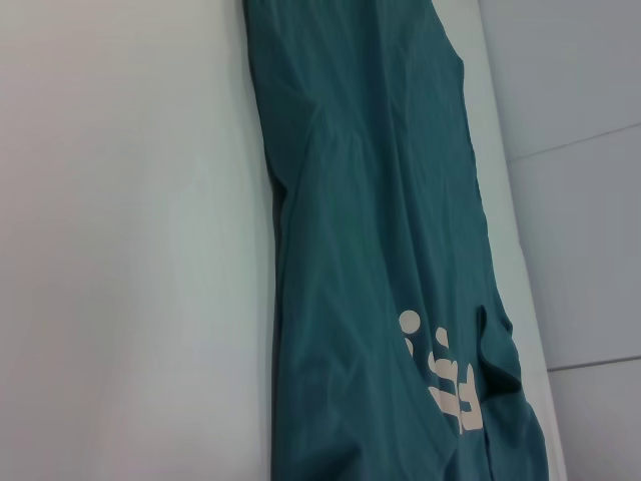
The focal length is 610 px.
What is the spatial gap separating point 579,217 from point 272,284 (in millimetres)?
892

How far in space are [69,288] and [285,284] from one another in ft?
0.33

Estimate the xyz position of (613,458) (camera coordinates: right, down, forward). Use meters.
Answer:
(0.415, 0.297, 0.853)

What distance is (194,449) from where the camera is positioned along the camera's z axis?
17.1 centimetres

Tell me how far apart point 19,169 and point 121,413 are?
2.46 inches

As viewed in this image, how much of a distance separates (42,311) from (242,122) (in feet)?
0.41

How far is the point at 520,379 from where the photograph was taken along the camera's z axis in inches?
19.62

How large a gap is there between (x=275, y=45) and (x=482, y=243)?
0.43 m

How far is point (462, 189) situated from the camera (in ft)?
2.02

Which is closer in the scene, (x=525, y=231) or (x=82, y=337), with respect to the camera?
(x=82, y=337)

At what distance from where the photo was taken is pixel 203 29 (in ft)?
0.75

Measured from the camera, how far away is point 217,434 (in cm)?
18.2

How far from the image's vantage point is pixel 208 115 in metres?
0.22

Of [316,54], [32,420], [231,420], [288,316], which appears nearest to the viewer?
[32,420]

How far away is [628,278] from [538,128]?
12.31 inches

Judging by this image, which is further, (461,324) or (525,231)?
(525,231)

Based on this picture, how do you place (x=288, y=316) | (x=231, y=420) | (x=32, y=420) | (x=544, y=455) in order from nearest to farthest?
(x=32, y=420)
(x=231, y=420)
(x=288, y=316)
(x=544, y=455)

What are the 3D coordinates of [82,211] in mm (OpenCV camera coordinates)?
(-58, -8, 154)

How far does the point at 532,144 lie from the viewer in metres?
1.09

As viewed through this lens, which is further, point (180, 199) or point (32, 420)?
point (180, 199)

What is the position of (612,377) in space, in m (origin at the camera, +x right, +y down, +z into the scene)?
(0.432, 0.192, 0.892)

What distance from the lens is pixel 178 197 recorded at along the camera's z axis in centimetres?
19.1

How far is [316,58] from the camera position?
319 mm
